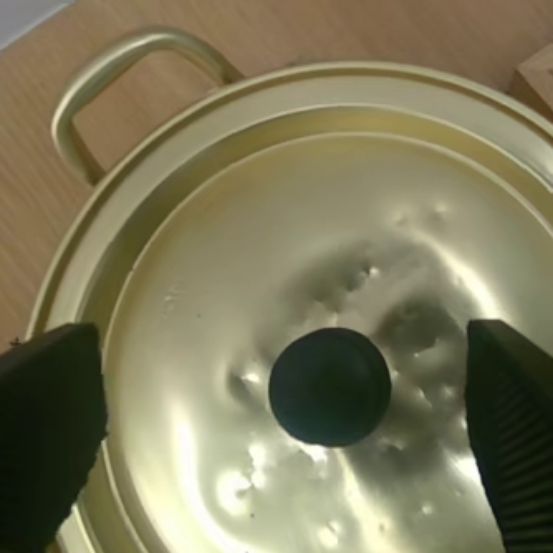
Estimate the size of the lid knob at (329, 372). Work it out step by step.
True size ≈ 2.6 cm
Edge pixels: (329, 328), (329, 446)
Size in the image = 446 - 328 = 118 px
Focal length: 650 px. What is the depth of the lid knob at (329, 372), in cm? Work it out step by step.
Depth = focal length × true size / size in the image = 650 × 2.6 / 118 = 14.3 cm
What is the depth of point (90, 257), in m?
0.17
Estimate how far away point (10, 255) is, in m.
0.26
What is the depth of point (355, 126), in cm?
18.1
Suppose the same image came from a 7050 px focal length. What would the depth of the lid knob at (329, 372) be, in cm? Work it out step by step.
Depth = focal length × true size / size in the image = 7050 × 2.6 / 118 = 155.3 cm
